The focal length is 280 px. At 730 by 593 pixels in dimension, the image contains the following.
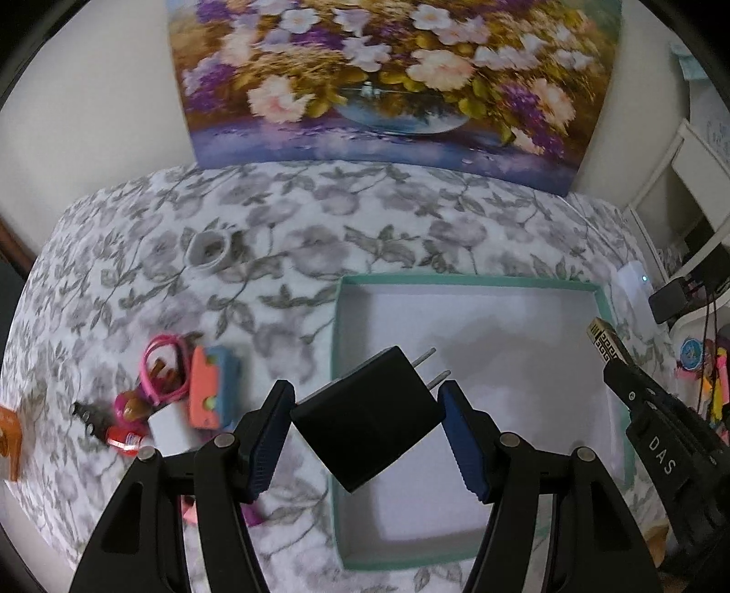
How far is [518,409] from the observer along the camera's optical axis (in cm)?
20.8

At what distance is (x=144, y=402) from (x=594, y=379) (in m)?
0.438

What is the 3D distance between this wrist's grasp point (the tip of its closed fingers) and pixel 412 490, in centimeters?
12.0

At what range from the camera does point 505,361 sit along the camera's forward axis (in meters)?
0.226

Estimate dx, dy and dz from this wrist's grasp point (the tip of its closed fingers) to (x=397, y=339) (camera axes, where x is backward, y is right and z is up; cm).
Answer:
(-10.4, 2.9, 1.3)

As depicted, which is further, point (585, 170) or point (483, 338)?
point (585, 170)

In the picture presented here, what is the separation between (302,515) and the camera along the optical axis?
174 mm

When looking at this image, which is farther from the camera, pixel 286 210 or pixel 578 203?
pixel 578 203

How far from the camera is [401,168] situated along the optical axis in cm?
33.8

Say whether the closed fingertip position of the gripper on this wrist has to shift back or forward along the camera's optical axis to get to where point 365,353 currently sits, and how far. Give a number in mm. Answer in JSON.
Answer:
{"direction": "forward", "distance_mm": 98}

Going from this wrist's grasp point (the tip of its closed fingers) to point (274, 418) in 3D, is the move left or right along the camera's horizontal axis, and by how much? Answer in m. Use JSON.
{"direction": "left", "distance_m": 0.030}

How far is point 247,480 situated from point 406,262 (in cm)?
23.9

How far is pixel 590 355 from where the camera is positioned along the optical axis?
0.750ft

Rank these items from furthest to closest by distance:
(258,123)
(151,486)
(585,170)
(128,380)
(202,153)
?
(585,170) > (202,153) > (258,123) > (128,380) > (151,486)

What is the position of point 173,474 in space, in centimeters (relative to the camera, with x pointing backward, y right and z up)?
(-5.7, -5.5, -4.6)

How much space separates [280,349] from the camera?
23.2 cm

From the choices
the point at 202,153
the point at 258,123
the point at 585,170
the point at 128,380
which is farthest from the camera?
the point at 585,170

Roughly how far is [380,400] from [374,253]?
190 mm

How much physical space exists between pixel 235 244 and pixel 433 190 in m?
0.245

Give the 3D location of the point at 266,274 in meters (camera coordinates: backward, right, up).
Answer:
(-0.257, -0.094, 0.038)

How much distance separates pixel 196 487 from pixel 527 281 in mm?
280

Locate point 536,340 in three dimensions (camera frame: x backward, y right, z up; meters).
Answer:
(-0.235, 0.167, -0.026)

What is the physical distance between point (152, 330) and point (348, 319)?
208 millimetres

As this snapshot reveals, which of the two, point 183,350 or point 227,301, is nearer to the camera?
point 183,350

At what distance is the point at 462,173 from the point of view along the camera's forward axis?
1.118 ft

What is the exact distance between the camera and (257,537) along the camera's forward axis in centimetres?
16.2

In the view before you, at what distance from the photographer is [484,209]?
1.020ft
